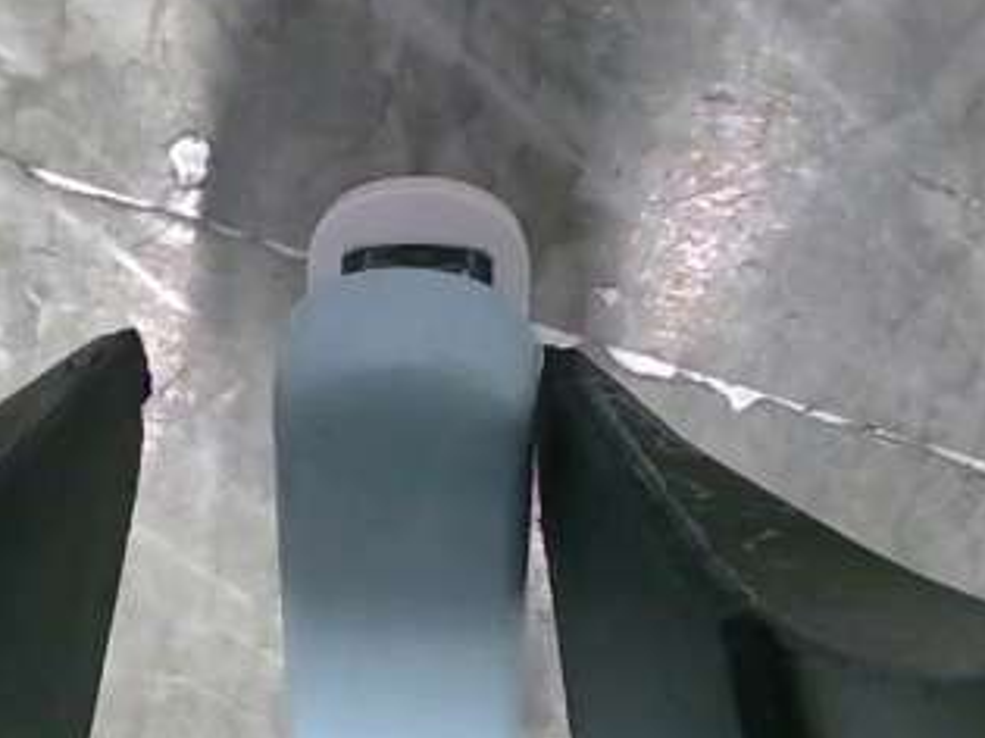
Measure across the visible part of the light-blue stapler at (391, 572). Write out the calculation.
Actual size ≈ 2.7 cm
Edges: (278, 566), (522, 581)
Size in the image = √((522 - 278)² + (581 - 566)²) = 244 px
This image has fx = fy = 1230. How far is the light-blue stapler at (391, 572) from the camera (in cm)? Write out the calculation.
Depth = focal length · actual size / size in the image = 1230 · 2.7 / 244 = 13.6 cm
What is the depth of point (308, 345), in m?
0.128
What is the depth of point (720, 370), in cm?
17.4
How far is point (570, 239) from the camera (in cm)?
16.9
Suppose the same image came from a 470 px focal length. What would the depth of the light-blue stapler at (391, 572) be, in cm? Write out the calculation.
Depth = focal length · actual size / size in the image = 470 · 2.7 / 244 = 5.2 cm
